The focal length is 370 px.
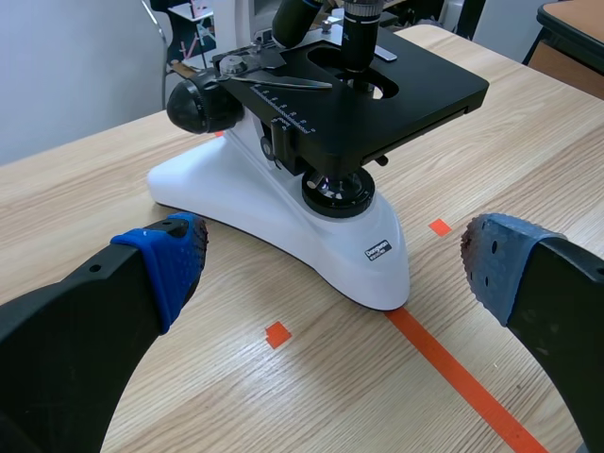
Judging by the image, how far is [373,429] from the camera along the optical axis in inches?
11.07

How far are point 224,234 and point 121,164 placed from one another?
18.6 cm

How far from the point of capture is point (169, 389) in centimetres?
29.8

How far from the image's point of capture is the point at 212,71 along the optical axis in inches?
12.45

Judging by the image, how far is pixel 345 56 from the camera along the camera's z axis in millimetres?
239

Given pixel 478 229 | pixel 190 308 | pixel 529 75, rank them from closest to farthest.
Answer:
pixel 478 229 < pixel 190 308 < pixel 529 75

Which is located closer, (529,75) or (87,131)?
(529,75)

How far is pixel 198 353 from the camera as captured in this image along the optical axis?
31.7cm

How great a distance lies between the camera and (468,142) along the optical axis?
50.9 centimetres

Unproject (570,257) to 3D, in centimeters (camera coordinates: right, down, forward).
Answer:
(5.9, 0.5, 8.2)

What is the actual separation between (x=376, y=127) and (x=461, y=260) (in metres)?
0.23

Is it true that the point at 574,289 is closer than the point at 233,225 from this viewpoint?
Yes

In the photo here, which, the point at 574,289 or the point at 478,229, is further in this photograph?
the point at 478,229

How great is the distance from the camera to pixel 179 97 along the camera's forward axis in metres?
0.31

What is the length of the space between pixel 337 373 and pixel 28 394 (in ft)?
0.89

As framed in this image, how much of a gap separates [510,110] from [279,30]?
0.47 metres

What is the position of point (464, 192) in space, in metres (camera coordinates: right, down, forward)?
(0.192, -0.050, 0.446)

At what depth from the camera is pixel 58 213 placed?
1.360 feet

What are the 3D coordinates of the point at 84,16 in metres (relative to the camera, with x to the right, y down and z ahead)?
(-0.719, -0.707, 1.196)

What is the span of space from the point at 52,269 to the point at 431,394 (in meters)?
0.37

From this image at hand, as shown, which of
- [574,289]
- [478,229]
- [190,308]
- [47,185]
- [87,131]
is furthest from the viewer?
[87,131]

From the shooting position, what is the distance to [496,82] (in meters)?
0.61

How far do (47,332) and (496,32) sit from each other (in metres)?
2.19
